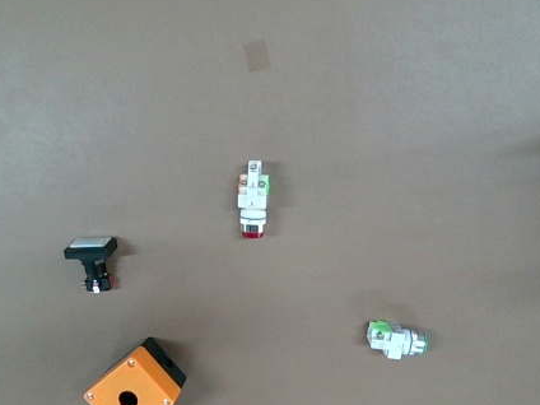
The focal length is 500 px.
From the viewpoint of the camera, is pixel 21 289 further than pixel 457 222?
Yes

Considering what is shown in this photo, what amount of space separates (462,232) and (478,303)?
85 mm

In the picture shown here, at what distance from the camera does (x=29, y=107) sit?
1.852ft

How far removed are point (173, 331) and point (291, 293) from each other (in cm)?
14.9

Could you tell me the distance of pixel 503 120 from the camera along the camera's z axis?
0.528 metres

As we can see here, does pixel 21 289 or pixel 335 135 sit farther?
pixel 21 289

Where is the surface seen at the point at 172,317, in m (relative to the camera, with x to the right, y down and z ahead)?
(-0.116, 0.138, 0.580)

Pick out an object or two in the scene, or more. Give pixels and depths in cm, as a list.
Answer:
- orange box (135, 389): 52.7 cm
- green-capped switch (396, 339): 52.7 cm
- small black switch (92, 262): 55.3 cm
- red button (252, 198): 52.3 cm

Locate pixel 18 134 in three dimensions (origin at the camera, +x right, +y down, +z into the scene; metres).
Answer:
(-0.286, -0.077, 0.569)

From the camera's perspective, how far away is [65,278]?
584mm

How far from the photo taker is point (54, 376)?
0.599 meters

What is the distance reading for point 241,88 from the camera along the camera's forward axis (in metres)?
0.545

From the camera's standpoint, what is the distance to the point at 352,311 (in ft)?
1.847

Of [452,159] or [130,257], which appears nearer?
[452,159]

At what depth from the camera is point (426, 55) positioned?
527 millimetres

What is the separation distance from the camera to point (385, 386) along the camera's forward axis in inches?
22.43

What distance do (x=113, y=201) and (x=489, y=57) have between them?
438 millimetres

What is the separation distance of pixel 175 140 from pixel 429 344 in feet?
1.224
